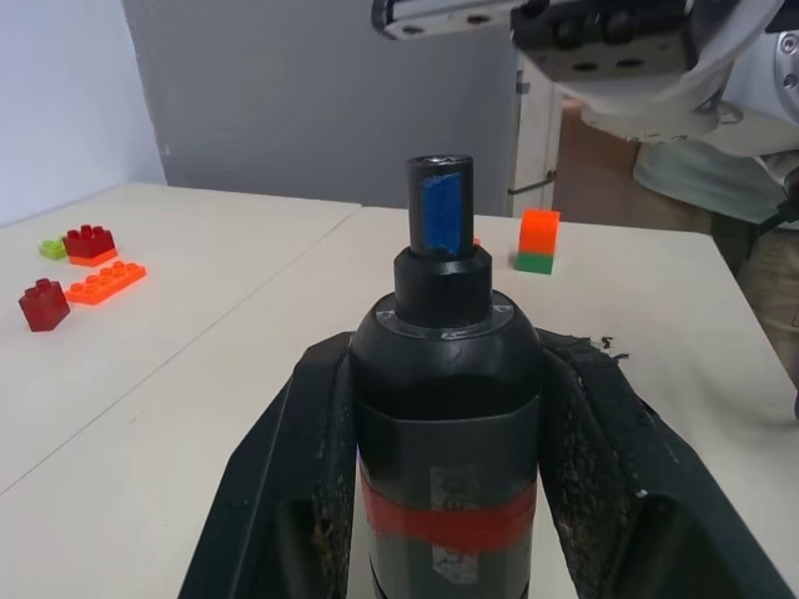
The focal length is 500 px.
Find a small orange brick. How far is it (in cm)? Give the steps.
Location: (539, 224)
Edges: (520, 230), (557, 234)
Apparent size = √((557 - 520)² + (234 - 230)²) = 37 px
Physical size ≈ 3.3 cm
Distance = focal length · physical size / apparent size = 500 · 3.3 / 37 = 44.6 cm
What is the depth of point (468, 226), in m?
0.078
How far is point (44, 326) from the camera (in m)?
0.385
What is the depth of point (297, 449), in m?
0.065
